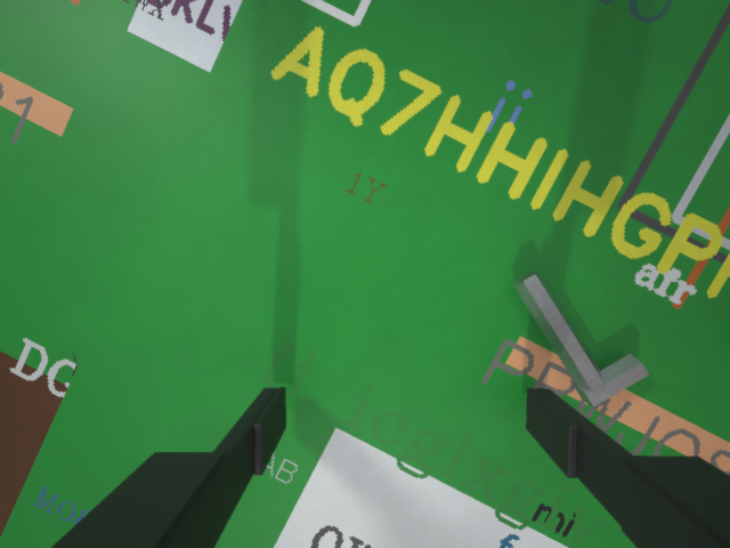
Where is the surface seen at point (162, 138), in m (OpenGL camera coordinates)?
(-0.069, 0.046, -0.124)

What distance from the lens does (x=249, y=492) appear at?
131mm

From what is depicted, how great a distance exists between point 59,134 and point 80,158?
1.1cm

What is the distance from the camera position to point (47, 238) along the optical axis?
12.8cm

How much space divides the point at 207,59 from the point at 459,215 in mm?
99

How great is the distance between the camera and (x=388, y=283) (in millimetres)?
124

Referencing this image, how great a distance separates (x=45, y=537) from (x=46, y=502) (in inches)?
0.52

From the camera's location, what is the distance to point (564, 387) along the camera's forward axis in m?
0.123

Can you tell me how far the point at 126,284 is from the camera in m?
0.128

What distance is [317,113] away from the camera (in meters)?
0.121

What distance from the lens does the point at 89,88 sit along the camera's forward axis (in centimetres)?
12.4

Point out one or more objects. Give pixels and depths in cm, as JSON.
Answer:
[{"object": "hex key", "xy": [573, 348], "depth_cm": 11.5}]

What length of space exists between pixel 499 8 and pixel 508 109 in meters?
0.032

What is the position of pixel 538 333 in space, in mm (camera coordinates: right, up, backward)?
(58, -20, -123)

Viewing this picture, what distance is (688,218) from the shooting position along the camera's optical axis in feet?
0.387
